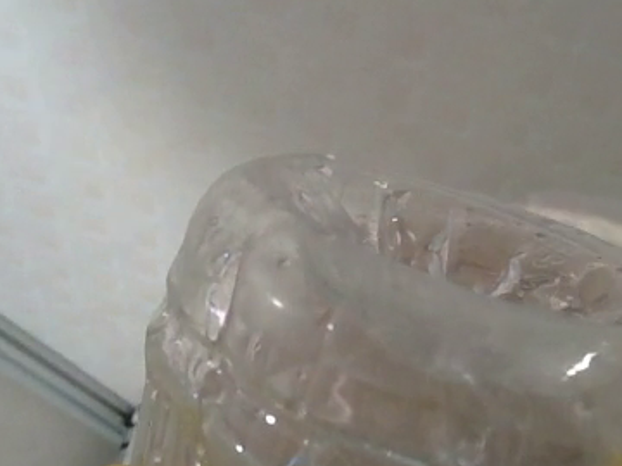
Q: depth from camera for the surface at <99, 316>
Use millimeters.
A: Roughly 778 millimeters
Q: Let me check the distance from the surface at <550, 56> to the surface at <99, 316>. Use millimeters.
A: Roughly 558 millimeters
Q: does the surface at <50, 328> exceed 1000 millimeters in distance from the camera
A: No
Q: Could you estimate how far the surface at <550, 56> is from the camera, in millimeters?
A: Roughly 450 millimeters
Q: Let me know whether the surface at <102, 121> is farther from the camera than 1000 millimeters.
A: No
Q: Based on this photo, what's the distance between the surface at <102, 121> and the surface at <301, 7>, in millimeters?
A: Roughly 199 millimeters
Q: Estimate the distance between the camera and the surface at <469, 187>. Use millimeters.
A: Roughly 550 millimeters
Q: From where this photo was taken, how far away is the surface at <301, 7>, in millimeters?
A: Roughly 452 millimeters
